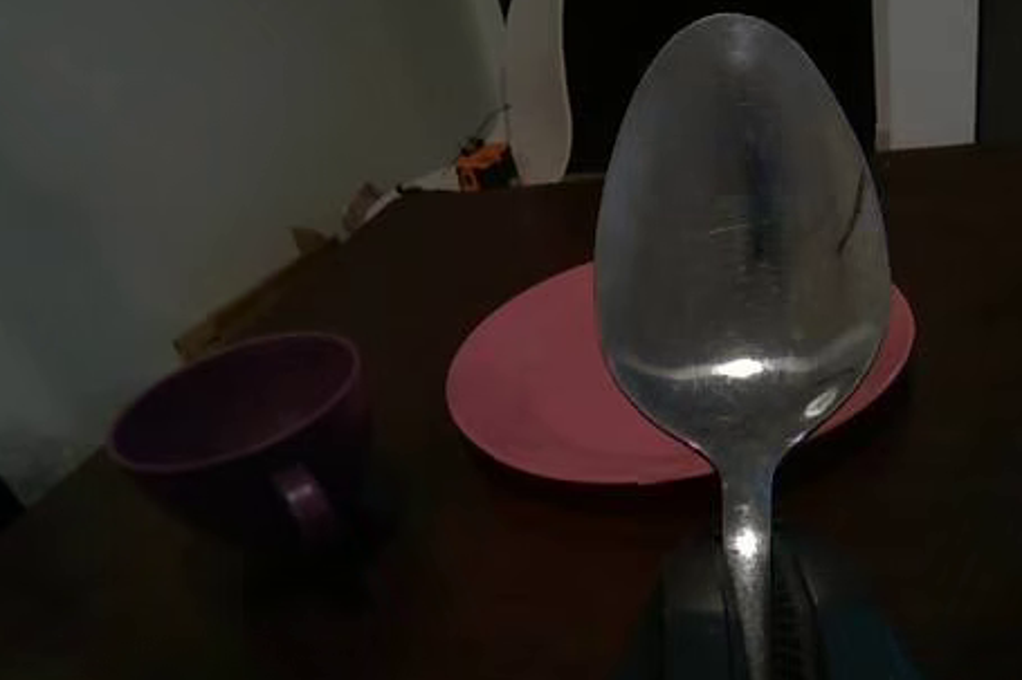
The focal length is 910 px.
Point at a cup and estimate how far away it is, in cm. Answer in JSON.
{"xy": [230, 470], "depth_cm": 29.8}
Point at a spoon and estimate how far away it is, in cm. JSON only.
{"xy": [744, 283], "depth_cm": 13.2}
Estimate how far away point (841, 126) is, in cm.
13.6
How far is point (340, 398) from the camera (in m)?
0.32
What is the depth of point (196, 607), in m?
0.34
